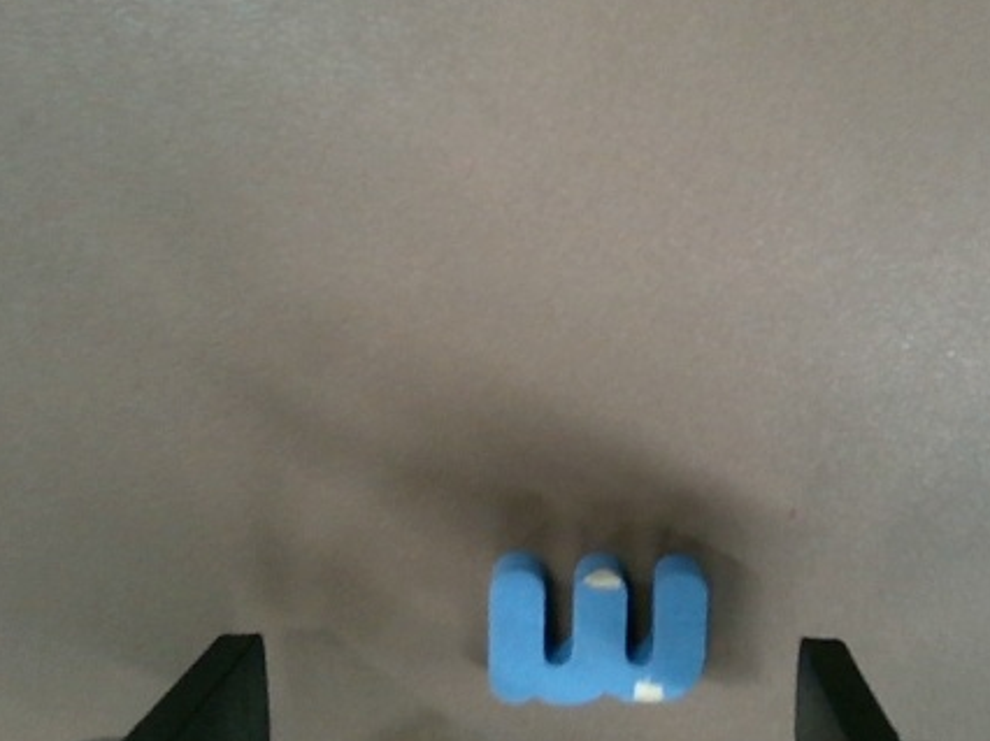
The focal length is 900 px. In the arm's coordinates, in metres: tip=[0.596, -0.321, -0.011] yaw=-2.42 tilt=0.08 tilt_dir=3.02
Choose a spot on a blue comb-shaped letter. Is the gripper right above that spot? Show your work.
Blue comb-shaped letter: pixel (593, 665)
Going straight down, the gripper lands at: (531, 689)
Offset right in the image ≈ 0.010 m
Offset up in the image ≈ 0.010 m
Image right, in the arm's axes = (cos(yaw), sin(yaw)) = (cos(-2.42), sin(-2.42)) = (-0.751, -0.661)
Image up, in the arm's axes = (-sin(yaw), cos(yaw)) = (0.661, -0.751)
Move = offset right · image right + offset up · image up = 0.010 · (-0.751, -0.661) + 0.010 · (0.661, -0.751) = (-0.001, -0.014) m
Goal = tip + move = (0.596, -0.321) + (-0.001, -0.014) = (0.595, -0.335) m
Distance to move = √((-0.001)² + (-0.014)²) = 0.014 m
Lined up (within 0.02 m)? 0.014 < 0.02, so yes
